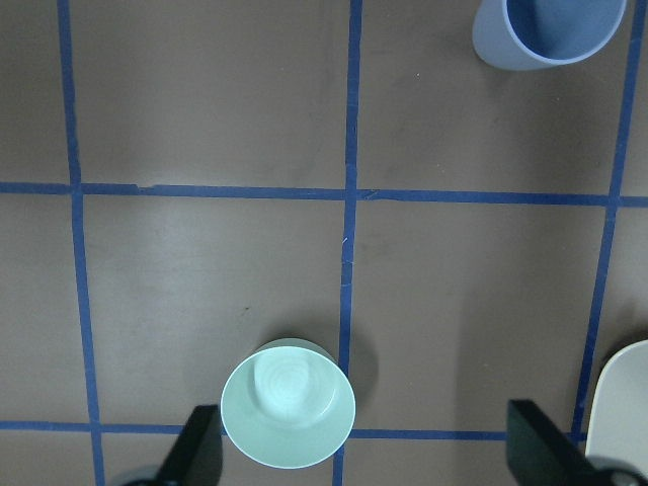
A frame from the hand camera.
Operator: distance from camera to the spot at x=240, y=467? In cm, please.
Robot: 48.2 centimetres
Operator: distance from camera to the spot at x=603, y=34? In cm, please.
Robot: 30.4 centimetres
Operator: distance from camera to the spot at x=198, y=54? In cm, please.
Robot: 39.6 centimetres
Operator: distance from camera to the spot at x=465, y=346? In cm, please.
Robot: 45.4 centimetres
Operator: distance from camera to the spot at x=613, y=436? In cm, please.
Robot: 46.6 centimetres
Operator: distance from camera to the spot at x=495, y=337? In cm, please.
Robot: 45.2 centimetres
